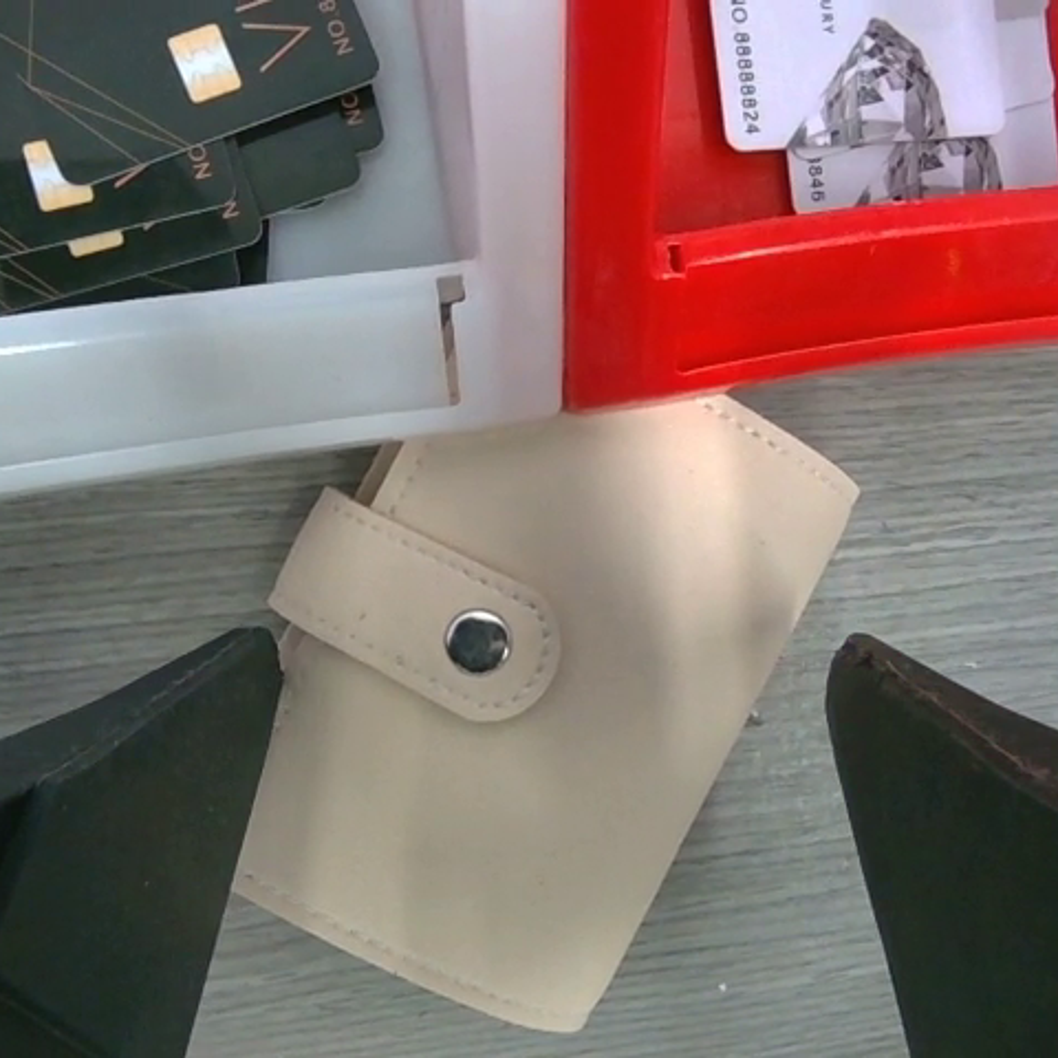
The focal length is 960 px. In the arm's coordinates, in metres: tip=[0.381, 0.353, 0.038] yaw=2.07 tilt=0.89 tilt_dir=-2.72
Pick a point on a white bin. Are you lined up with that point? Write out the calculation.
White bin: at (82, 375)
Going straight down, the gripper lands at: (544, 656)
Offset right in the picture: about -0.061 m
Offset up in the picture: about 0.038 m
Picture right, in the arm's axes = (cos(yaw), sin(yaw)) = (cos(2.07), sin(2.07)) = (-0.479, 0.878)
Picture up, in the arm's axes = (-sin(yaw), cos(yaw)) = (-0.878, -0.479)
Move = offset right * picture right + offset up * picture up = -0.061 * (-0.479, 0.878) + 0.038 * (-0.878, -0.479) = (-0.004, -0.072) m
Goal = tip + move = (0.381, 0.353) + (-0.004, -0.072) = (0.377, 0.281) m
Distance to move = sqrt((-0.004)^2 + (-0.072)^2) = 0.072 m
Lined up (within 0.02 m)? 0.072 >= 0.02, so no
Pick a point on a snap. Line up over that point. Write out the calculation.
Snap: at (474, 642)
Going straight down, the gripper lands at: (544, 656)
Offset right in the picture: about -0.011 m
Offset up in the picture: about 0.003 m
Picture right, in the arm's axes = (cos(yaw), sin(yaw)) = (cos(2.07), sin(2.07)) = (-0.479, 0.878)
Picture up, in the arm's axes = (-sin(yaw), cos(yaw)) = (-0.878, -0.479)
Move = offset right * picture right + offset up * picture up = -0.011 * (-0.479, 0.878) + 0.003 * (-0.878, -0.479) = (0.003, -0.011) m
Goal = tip + move = (0.381, 0.353) + (0.003, -0.011) = (0.384, 0.342) m
Distance to move = sqrt(0.003^2 + (-0.011)^2) = 0.011 m
Lined up before moving (within 0.02 m)? 0.011 < 0.02, so yes
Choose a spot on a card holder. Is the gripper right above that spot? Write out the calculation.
Card holder: at (523, 750)
Going straight down, the gripper lands at: (544, 656)
Offset right in the picture: about -0.004 m
Offset up in the picture: about -0.015 m
Picture right, in the arm's axes = (cos(yaw), sin(yaw)) = (cos(2.07), sin(2.07)) = (-0.479, 0.878)
Picture up, in the arm's axes = (-sin(yaw), cos(yaw)) = (-0.878, -0.479)
Move = offset right * picture right + offset up * picture up = -0.004 * (-0.479, 0.878) + (-0.015) * (-0.878, -0.479) = (0.015, 0.004) m
Goal = tip + move = (0.381, 0.353) + (0.015, 0.004) = (0.396, 0.357) m
Distance to move = sqrt(0.015^2 + 0.004^2) = 0.016 m
Lined up (within 0.02 m)? 0.016 < 0.02, so yes
